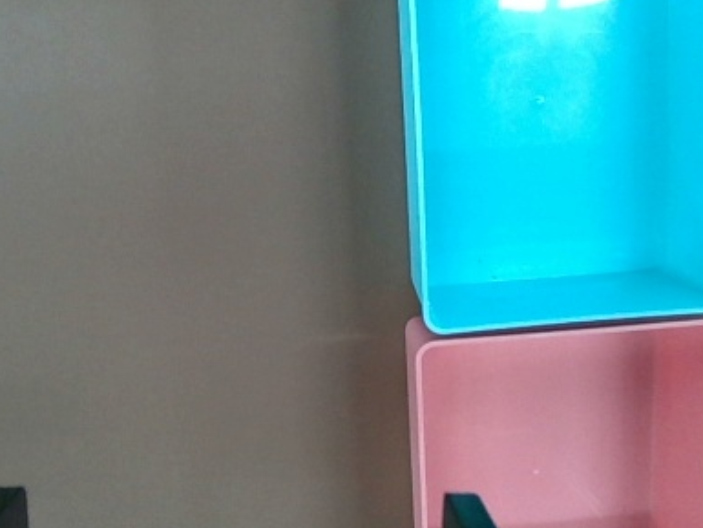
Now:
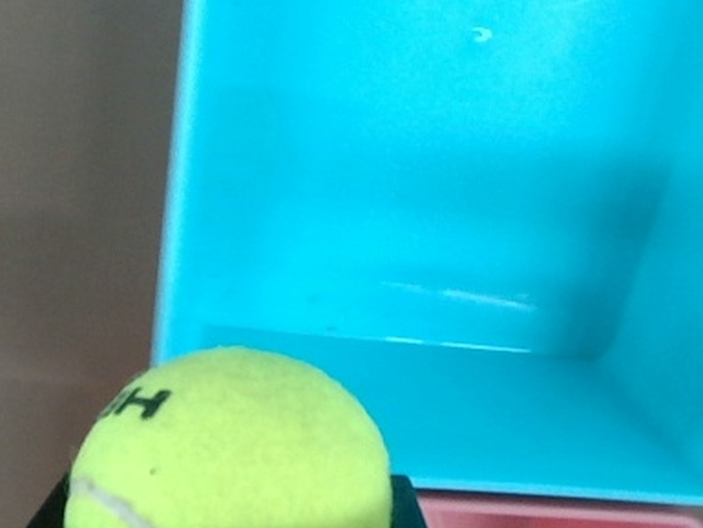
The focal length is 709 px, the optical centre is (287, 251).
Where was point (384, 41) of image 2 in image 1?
[485, 112]
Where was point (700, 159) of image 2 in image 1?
[681, 133]
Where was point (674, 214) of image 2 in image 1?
[677, 167]
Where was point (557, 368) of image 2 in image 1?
[635, 273]
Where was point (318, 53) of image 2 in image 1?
[453, 126]
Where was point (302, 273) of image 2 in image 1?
[469, 247]
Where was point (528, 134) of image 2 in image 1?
[577, 142]
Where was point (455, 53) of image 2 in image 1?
[525, 109]
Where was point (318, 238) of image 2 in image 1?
[474, 225]
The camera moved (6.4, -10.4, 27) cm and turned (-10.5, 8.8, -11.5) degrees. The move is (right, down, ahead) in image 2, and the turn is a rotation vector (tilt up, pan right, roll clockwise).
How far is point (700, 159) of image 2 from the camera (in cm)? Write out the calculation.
In image 1: (681, 133)
Lens distortion: small
Without the rotation = (681, 133) rotated by (10.5, -8.8, 11.5) degrees = (588, 78)
Parallax in x = 588 - 700 = -112 px
Pixels from centre = 588 - 287 = 301 px
Depth = (focal length * move right - pixels from centre * move ahead) / parallax = (709 * 6.4 - 301 * 27) / (-112) = (4537.6 - 8127) / (-112) = -3589.4 / (-112) = 32.0 cm
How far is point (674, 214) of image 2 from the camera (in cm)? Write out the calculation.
In image 1: (677, 167)
Lens distortion: small
Without the rotation = (677, 167) rotated by (10.5, -8.8, 11.5) degrees = (575, 109)
Parallax in y = 109 - 214 = -105 px
Pixels from centre = 109 - 251 = -142 px
Depth = (focal length * move down - pixels from centre * move ahead) / parallax = (709 * (-10.4) - (-142) * 27) / (-105) = (-7373.6 - (-3834)) / (-105) = -3539.6 / (-105) = 33.7 cm
